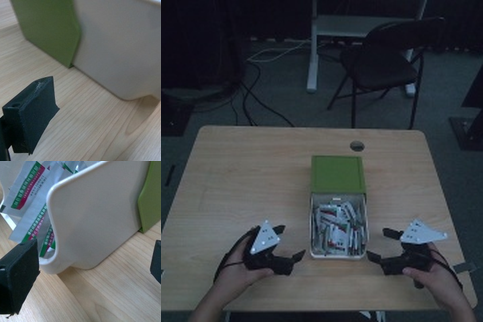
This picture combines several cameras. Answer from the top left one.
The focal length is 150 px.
The 3D distance between the green sleeve at <47, 28> and the surface at <58, 47> comes to 1.0 inches.
Comparing the green sleeve at <47, 28> with the surface at <40, 143>, the nearer to the camera is the surface at <40, 143>.
Between the surface at <154, 148> and the surface at <58, 47>, the one more in the foreground is the surface at <154, 148>.
